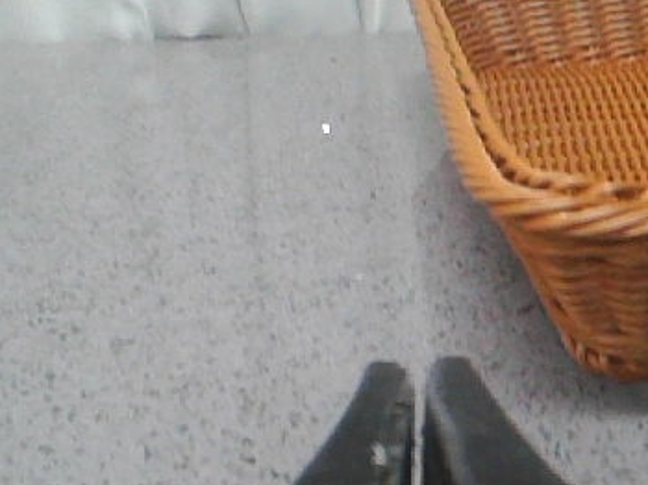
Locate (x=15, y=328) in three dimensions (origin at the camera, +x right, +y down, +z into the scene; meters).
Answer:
(-0.100, 0.028, 0.313)

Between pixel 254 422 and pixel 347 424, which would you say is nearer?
pixel 347 424

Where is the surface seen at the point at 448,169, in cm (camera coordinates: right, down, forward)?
(5.6, -3.3, 40.4)

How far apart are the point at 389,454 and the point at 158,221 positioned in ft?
1.000

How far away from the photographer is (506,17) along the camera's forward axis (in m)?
0.491

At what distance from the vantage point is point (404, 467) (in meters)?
0.085

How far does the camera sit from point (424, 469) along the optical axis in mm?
100

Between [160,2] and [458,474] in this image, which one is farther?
[160,2]

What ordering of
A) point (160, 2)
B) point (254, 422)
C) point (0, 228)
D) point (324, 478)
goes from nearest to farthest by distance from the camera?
point (324, 478)
point (254, 422)
point (0, 228)
point (160, 2)

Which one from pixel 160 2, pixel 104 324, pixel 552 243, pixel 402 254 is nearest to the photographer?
pixel 552 243

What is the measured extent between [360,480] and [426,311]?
0.220m

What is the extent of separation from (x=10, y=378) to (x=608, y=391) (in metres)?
0.176

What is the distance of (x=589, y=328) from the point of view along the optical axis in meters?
0.248

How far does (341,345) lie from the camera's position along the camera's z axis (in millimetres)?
285

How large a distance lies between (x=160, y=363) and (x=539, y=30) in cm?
30.6

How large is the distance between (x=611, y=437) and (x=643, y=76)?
0.277 m

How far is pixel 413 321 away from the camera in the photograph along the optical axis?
0.967 ft

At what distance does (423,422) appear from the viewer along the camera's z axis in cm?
10.1

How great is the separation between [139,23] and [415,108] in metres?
0.251

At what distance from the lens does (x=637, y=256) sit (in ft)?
0.702

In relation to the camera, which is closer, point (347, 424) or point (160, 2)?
point (347, 424)

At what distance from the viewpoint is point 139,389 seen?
275mm

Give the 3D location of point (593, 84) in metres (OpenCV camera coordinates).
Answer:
(0.138, -0.081, 0.456)
